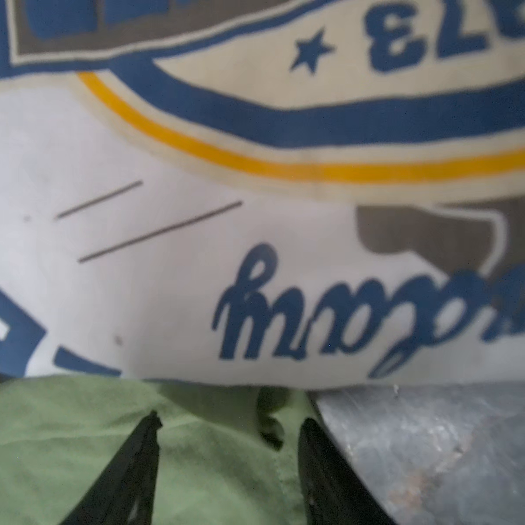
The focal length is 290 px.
Query: How far forward is the green cloth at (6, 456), measured from the fingertips along where the gripper points?
(A) 2 cm
(B) 4 cm
Result: (B)
Query: In the wrist view, how should the gripper be shifted to sit in line with the green cloth?
(A) right: 12 cm, up: 7 cm
(B) left: 12 cm, up: 7 cm
(C) left: 12 cm, down: 7 cm
(D) right: 12 cm, down: 7 cm
Result: (C)
